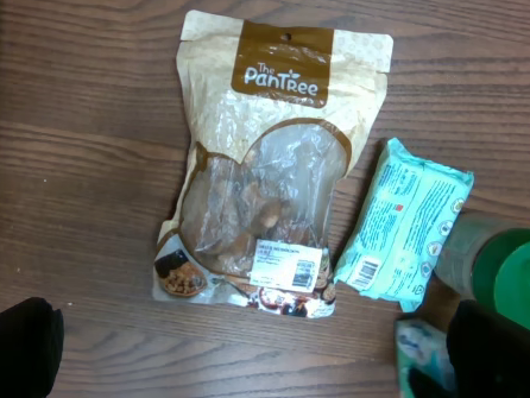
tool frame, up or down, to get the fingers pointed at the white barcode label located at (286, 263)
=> down
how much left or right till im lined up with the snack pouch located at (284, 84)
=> 30 millimeters right
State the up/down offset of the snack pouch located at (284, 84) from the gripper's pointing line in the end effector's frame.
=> 15 millimeters up
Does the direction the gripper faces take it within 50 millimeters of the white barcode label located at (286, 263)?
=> no
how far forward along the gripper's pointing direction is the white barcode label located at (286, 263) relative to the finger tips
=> 160 millimeters
